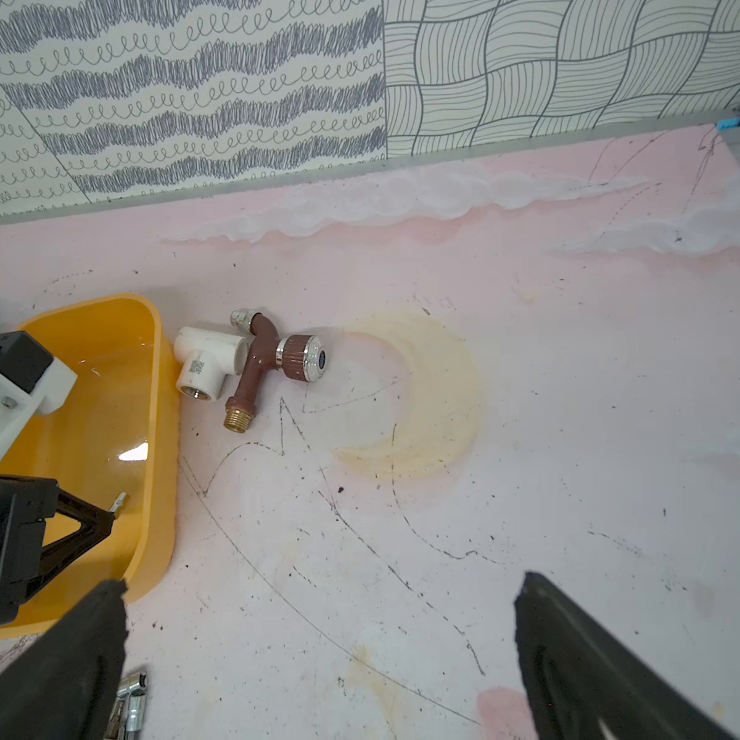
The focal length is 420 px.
### If the box at <150, 449> were picked up and set down at the brown tap at <264, 361>, which way would it have moved across the image: left or right?
right

### If only the gripper can move, must it move right to line up with the white pipe tee at <209, 367>?
No

